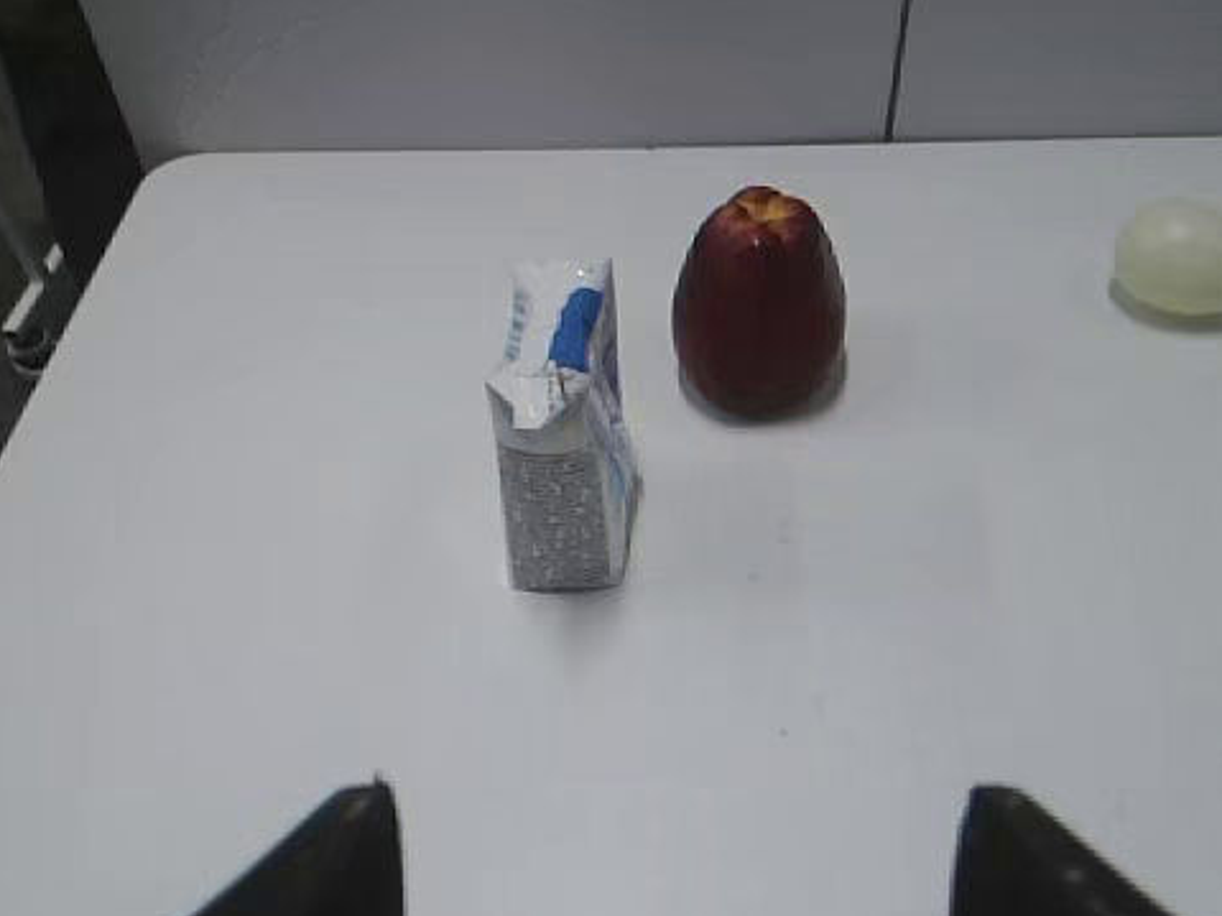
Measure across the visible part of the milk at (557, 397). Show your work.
True span ~ 10.4 cm
Edges: (542, 268), (580, 590)
Apparent span = sqrt((580 - 542)**2 + (590 - 268)**2) = 324 px
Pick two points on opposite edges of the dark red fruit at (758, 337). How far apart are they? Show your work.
True span ~ 8.4 cm
Edges: (758, 187), (758, 422)
Apparent span = 422 - 187 = 235 px
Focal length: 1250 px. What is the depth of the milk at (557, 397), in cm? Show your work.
Depth = focal length * true span / apparent span = 1250 * 10.4 / 324 = 40.1 cm
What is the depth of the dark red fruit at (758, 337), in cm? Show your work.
Depth = focal length * true span / apparent span = 1250 * 8.4 / 235 = 44.7 cm
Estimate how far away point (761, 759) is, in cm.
37.4
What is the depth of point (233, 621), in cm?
40.8
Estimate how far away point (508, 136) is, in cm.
63.2
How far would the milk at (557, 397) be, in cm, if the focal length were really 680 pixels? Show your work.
Depth = focal length * true span / apparent span = 680 * 10.4 / 324 = 21.8 cm
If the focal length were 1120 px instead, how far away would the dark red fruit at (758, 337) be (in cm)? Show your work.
Depth = focal length * true span / apparent span = 1120 * 8.4 / 235 = 40.0 cm
